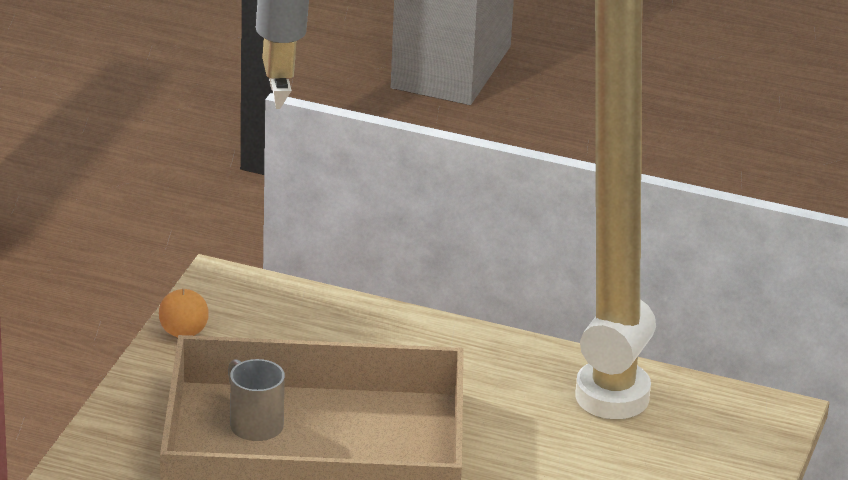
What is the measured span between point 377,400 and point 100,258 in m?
1.986

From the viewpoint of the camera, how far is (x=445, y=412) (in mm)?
3970

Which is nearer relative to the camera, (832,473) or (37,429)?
(832,473)

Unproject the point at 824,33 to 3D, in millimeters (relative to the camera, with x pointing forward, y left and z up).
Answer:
(6756, -907, 468)

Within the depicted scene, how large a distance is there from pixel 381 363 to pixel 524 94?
255.8 cm

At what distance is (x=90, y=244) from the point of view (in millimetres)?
5919

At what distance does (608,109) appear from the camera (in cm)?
375.0

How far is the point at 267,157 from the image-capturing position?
176.84 inches

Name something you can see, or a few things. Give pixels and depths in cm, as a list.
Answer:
- mug (256, 399): 386.4 cm

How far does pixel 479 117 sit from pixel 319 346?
2469 mm

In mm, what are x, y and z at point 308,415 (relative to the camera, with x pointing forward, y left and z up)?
(3952, 153, -233)

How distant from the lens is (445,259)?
14.692 ft

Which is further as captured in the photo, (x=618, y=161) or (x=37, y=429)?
(x=37, y=429)

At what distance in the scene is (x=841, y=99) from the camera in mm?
6513

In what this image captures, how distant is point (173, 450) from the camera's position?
3.871 meters

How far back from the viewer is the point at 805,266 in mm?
4269

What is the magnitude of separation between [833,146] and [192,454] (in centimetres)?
287.9

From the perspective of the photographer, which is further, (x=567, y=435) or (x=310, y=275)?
(x=310, y=275)
